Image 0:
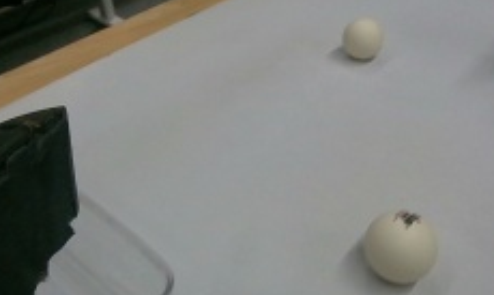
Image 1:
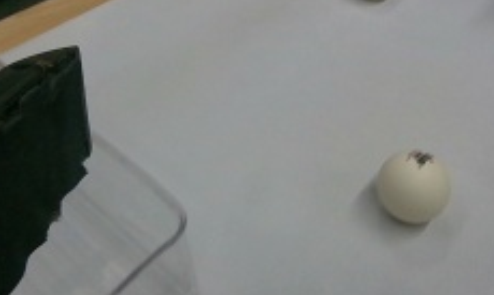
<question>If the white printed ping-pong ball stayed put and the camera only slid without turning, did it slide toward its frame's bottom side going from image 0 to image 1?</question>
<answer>Yes.</answer>
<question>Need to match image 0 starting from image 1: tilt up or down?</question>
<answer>Up.</answer>
